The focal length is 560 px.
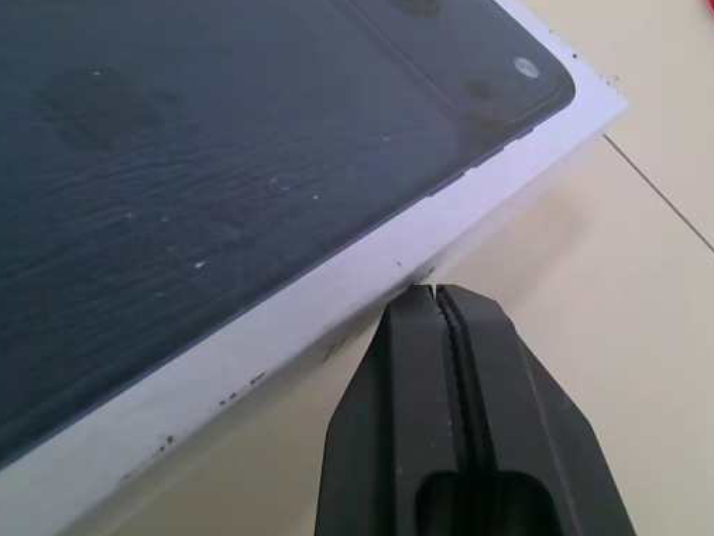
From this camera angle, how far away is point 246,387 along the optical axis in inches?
2.80

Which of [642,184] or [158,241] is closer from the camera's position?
[158,241]

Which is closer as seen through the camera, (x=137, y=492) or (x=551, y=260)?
(x=137, y=492)

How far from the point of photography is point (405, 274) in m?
0.086

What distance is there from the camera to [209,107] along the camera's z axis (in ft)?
0.310

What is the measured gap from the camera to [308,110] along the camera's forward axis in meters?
0.101

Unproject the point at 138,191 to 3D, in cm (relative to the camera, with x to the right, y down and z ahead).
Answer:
(-3.2, -1.1, 8.3)

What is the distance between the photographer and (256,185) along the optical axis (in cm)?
8.9

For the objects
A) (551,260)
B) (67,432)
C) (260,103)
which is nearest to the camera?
(67,432)

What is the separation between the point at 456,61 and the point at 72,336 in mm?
94

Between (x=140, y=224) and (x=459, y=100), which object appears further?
(x=459, y=100)

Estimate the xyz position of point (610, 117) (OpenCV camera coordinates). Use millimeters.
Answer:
(60, -35, 128)

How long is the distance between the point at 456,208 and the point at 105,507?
68mm

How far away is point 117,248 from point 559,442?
62 mm

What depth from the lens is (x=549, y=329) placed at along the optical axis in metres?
0.171

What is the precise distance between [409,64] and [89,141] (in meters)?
0.065

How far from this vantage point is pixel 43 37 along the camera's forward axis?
91 millimetres

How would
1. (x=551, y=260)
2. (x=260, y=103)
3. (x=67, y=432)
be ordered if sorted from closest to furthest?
(x=67, y=432)
(x=260, y=103)
(x=551, y=260)

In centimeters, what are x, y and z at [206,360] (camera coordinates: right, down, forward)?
(-1.9, 1.2, 7.1)

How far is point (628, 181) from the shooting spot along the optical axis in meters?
0.231

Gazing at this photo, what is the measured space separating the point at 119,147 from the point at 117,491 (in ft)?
0.162

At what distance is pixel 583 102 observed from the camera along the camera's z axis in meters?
0.128
